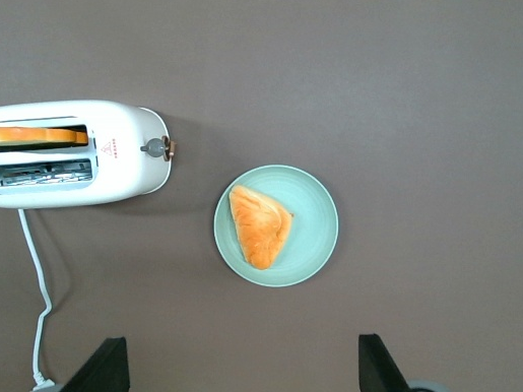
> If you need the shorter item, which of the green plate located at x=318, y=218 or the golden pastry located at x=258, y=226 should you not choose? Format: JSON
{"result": "the green plate"}
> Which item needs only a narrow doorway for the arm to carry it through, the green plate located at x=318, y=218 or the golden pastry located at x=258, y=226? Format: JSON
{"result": "the golden pastry"}
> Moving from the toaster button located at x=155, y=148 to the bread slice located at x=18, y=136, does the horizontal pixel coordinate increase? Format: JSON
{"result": "no"}
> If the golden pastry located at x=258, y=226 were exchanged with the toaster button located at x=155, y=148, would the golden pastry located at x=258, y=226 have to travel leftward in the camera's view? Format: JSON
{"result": "yes"}
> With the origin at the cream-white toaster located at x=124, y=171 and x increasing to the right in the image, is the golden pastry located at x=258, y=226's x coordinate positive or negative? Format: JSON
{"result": "positive"}
